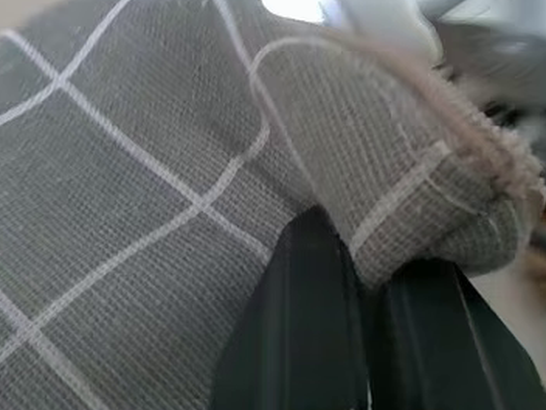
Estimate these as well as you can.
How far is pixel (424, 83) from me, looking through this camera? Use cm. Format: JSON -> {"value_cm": 7.1}
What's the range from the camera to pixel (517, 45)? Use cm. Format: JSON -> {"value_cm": 20.9}
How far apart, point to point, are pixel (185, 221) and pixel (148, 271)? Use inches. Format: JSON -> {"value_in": 0.4}
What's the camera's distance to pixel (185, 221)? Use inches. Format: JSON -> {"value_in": 3.9}
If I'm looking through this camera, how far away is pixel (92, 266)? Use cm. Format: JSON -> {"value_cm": 9.7}
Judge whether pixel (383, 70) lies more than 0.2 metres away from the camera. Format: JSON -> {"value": false}
